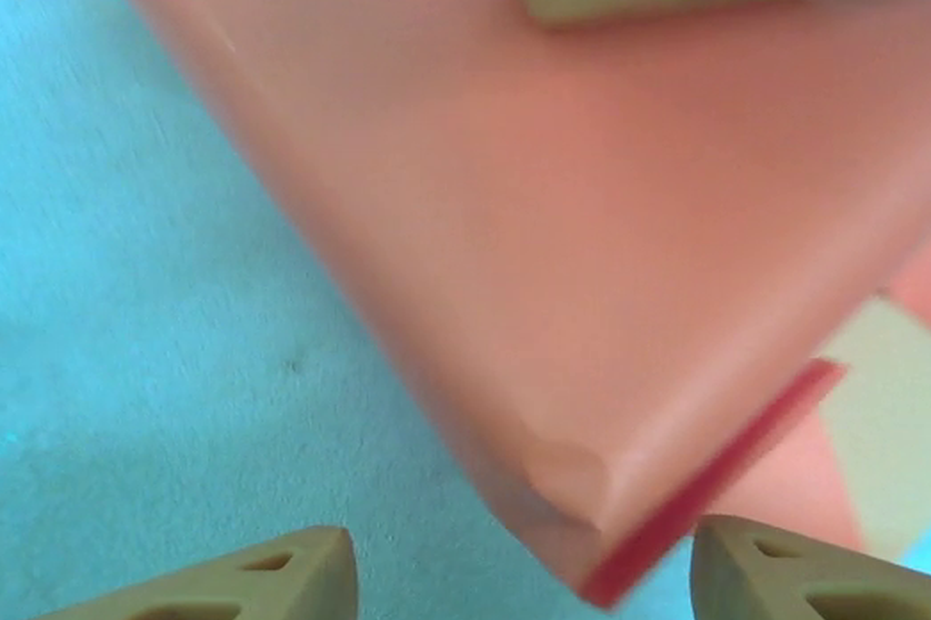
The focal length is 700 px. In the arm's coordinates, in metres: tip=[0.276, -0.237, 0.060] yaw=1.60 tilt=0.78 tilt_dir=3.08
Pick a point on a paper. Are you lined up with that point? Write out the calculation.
Paper: at (556, 284)
Going straight down, the gripper lands at: (518, 550)
Offset right in the picture ≈ 0.002 m
Offset up in the picture ≈ 0.030 m
Picture right, in the arm's axes = (cos(yaw), sin(yaw)) = (cos(1.60), sin(1.60)) = (-0.029, 1.000)
Picture up, in the arm's axes = (-sin(yaw), cos(yaw)) = (-1.000, -0.029)
Move = offset right × picture right + offset up × picture up = 0.002 × (-0.029, 1.000) + 0.030 × (-1.000, -0.029) = (-0.030, 0.001) m
Target = tip + move = (0.276, -0.237) + (-0.030, 0.001) = (0.246, -0.236) m
Distance to move = √((-0.030)² + 0.001²) = 0.030 m
Lined up (within 0.02 m)? 0.030 ≥ 0.02, so no
